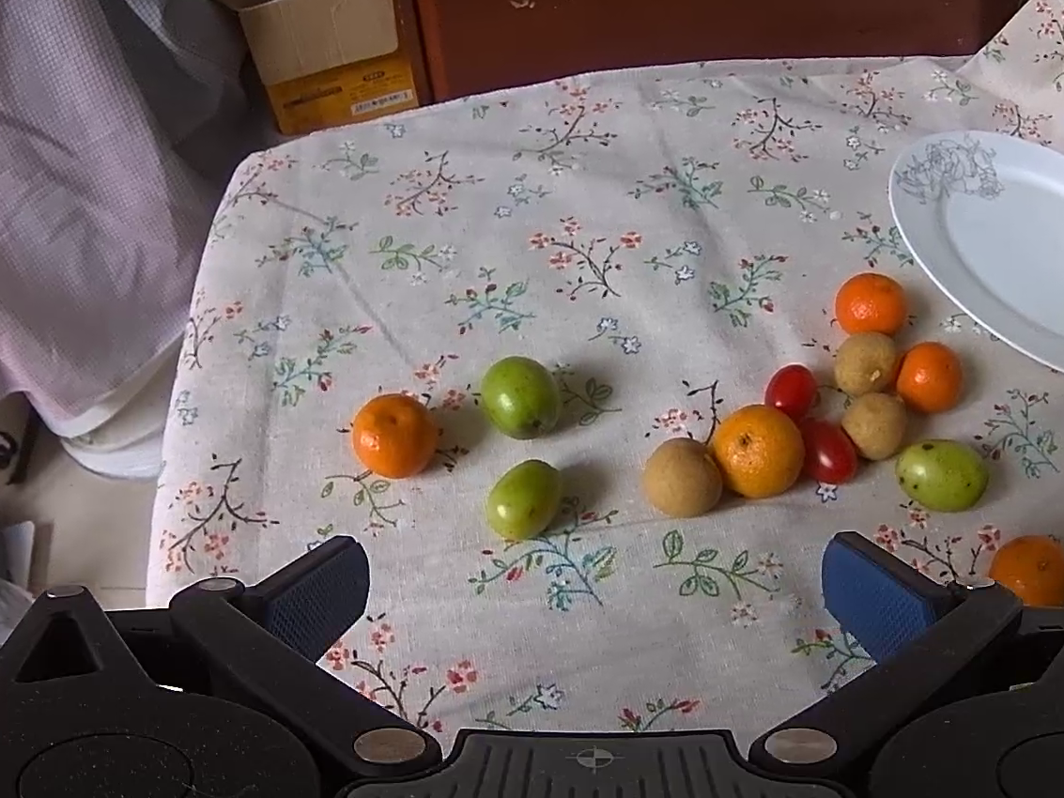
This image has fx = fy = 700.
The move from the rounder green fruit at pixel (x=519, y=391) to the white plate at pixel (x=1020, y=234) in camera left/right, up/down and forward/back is 27.4 cm right, 8.7 cm up and 8.5 cm forward.
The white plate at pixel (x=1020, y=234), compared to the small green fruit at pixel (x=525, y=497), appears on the right side in the image.
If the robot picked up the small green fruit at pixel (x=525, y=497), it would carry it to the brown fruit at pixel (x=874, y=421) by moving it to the right in the frame.
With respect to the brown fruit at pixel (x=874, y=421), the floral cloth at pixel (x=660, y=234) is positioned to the left in the frame.
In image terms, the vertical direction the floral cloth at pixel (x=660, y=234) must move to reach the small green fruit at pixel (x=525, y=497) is down.
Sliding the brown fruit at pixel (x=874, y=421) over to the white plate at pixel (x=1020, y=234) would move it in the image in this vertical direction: up.
